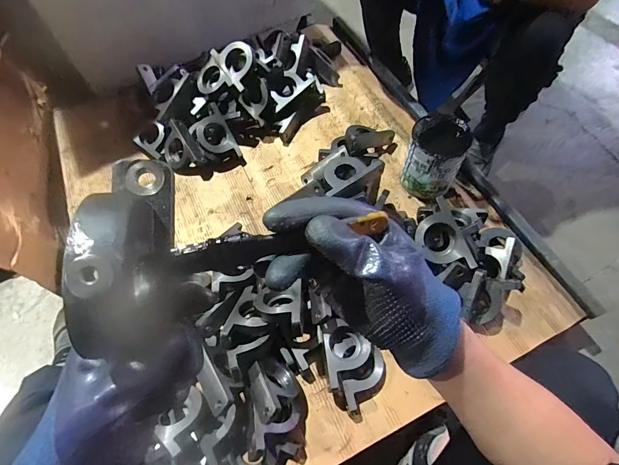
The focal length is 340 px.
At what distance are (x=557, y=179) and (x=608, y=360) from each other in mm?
623

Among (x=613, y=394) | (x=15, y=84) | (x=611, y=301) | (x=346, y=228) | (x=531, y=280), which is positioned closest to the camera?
(x=346, y=228)

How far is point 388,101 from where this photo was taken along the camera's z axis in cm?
102.5

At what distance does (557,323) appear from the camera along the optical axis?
0.699 metres

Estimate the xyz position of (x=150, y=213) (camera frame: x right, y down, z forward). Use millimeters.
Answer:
(-109, -13, 239)

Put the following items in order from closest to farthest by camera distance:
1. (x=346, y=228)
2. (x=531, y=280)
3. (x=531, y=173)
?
(x=346, y=228) → (x=531, y=280) → (x=531, y=173)

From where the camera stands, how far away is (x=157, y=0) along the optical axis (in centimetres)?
100.1

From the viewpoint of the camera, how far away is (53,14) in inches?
34.73

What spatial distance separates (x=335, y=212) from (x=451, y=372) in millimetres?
160

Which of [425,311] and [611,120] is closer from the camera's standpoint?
[425,311]

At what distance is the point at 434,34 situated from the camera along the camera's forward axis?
0.924 metres

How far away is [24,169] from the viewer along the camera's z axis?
889 millimetres

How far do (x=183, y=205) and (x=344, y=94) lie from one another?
0.576m

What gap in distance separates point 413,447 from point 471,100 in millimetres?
1012

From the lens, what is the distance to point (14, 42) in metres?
1.053

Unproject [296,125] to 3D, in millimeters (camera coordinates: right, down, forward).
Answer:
(-36, -300, 972)

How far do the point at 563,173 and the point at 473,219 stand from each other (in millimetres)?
634

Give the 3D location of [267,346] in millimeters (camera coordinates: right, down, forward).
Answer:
(-78, 212, 642)

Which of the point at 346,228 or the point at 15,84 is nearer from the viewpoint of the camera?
the point at 346,228

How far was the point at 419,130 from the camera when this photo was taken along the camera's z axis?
757 mm

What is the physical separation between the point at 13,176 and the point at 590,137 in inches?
66.32

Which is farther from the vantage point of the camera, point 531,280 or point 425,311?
point 531,280

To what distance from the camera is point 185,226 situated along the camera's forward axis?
848mm
